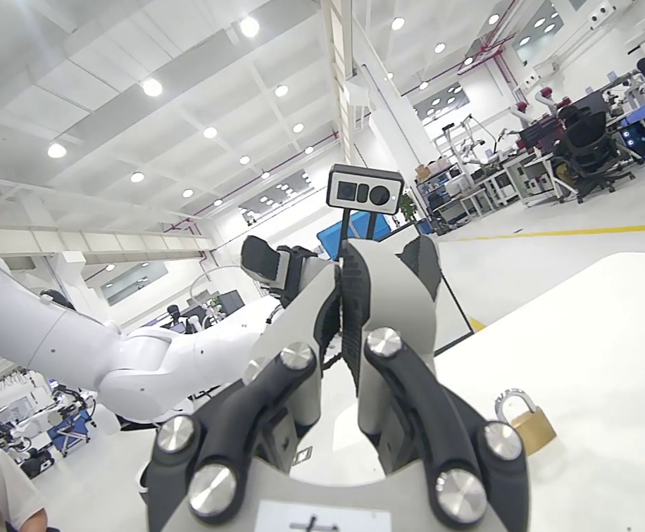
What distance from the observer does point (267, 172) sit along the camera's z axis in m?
6.584

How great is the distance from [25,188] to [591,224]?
625.3 cm

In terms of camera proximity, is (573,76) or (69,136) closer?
(69,136)

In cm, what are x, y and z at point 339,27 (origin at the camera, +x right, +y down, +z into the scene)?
(22.2, -298.4, 405.3)

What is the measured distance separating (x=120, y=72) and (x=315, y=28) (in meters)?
2.532

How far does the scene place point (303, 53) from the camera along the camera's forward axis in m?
4.495

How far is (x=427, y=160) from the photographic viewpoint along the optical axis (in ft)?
18.069

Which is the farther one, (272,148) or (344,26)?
(272,148)

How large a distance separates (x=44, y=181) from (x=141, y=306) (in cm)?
271.5

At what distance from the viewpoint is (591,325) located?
0.430 m

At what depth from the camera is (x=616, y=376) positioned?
1.086ft

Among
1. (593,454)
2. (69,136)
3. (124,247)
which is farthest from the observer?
(124,247)

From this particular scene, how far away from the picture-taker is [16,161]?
3480 mm

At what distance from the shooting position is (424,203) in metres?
6.401

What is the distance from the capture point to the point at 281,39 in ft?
13.378

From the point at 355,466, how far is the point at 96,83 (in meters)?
4.002

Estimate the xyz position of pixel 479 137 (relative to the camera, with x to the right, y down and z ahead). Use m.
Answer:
(3.105, -2.525, 6.431)

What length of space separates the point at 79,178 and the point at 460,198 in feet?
20.505

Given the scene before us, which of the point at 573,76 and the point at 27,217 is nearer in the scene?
the point at 27,217

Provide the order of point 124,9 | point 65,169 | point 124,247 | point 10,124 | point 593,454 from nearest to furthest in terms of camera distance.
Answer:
point 593,454 → point 124,9 → point 10,124 → point 65,169 → point 124,247

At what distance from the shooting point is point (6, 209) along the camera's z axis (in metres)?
3.938

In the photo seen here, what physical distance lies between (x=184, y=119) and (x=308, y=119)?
2367 mm

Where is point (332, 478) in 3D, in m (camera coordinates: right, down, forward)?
(0.016, 0.295, 0.458)
